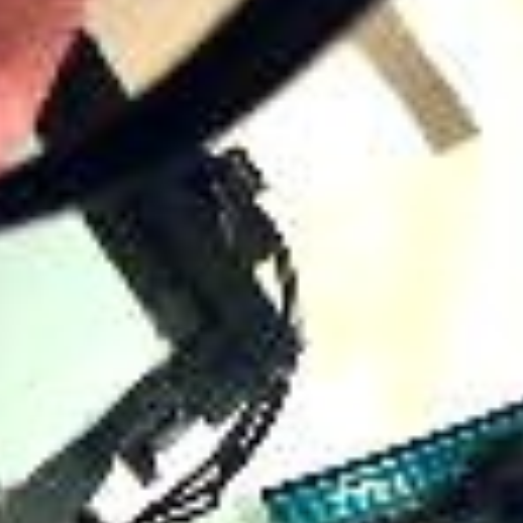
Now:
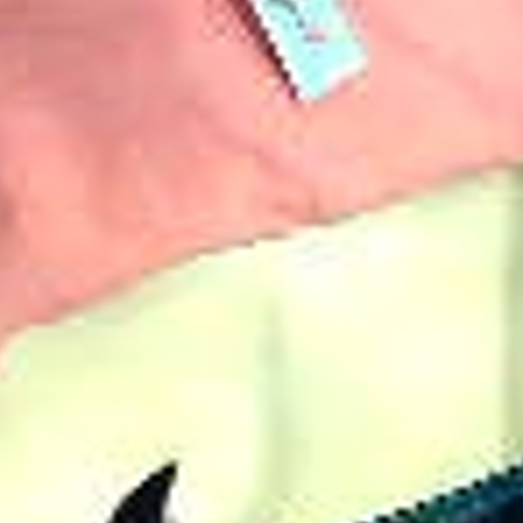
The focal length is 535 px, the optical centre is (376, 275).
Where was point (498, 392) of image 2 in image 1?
out of view
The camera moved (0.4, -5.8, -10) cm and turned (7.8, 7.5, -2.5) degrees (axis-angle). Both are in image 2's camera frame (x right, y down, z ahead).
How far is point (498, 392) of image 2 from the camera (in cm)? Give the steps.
Match in image 1: out of view, so can't triangulate
Depth by eye ≈ 35.3 cm
